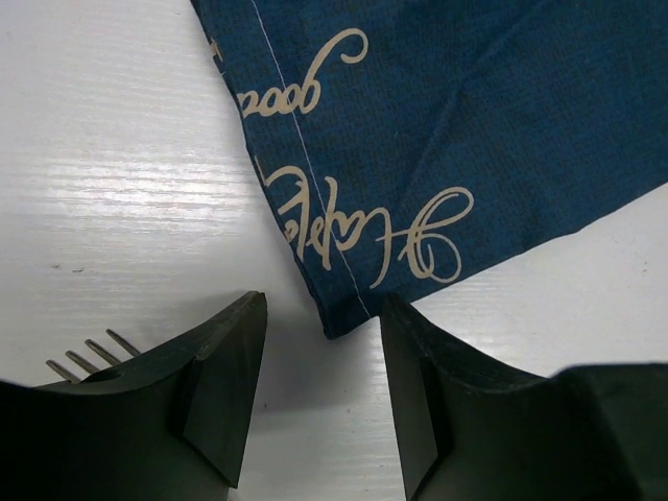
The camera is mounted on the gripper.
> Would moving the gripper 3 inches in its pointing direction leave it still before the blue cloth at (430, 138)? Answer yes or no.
no
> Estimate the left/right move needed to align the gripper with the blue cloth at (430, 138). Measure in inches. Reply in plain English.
For the fingers to line up with the blue cloth at (430, 138), the hand should shift 1.7 inches right.
